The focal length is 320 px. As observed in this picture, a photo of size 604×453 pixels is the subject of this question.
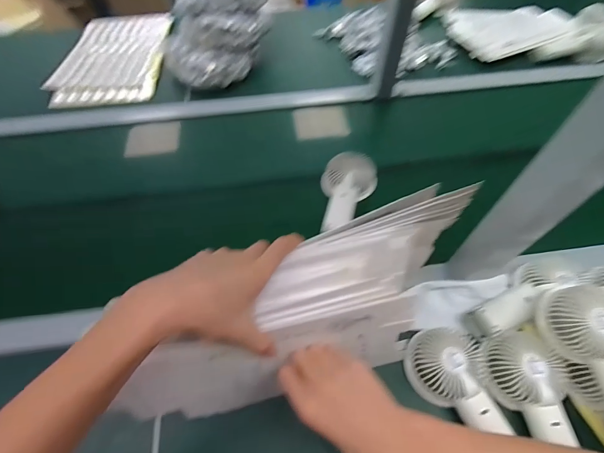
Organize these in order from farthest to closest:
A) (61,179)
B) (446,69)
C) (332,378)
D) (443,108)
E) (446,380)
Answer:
(446,69) → (443,108) → (61,179) → (446,380) → (332,378)

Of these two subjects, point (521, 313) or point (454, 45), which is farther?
point (454, 45)

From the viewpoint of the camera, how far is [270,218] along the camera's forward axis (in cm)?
49.7

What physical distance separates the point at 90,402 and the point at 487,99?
78.7cm

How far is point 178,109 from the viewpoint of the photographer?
699 mm

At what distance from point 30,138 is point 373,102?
693 millimetres

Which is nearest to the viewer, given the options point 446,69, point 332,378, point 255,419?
point 332,378

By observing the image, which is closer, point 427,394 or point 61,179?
point 427,394

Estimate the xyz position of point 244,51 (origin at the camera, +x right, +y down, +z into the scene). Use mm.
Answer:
(-126, -379, 699)

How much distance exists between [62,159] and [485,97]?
2.807 feet

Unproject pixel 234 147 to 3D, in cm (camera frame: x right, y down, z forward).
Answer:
(-18.6, -21.9, 89.2)

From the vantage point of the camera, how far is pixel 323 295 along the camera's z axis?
0.322m

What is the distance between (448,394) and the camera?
375 millimetres

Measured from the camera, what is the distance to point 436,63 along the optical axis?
0.759 meters

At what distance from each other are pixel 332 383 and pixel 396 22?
0.583 metres

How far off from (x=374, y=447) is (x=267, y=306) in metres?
0.158

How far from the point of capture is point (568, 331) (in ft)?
1.236

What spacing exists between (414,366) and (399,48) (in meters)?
0.546

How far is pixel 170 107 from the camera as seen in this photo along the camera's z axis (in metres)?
0.696

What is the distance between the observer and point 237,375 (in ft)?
1.144

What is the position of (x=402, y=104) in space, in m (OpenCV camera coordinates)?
(0.216, -0.264, 0.702)

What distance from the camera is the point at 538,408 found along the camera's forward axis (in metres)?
0.363

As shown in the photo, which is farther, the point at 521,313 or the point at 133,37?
the point at 133,37
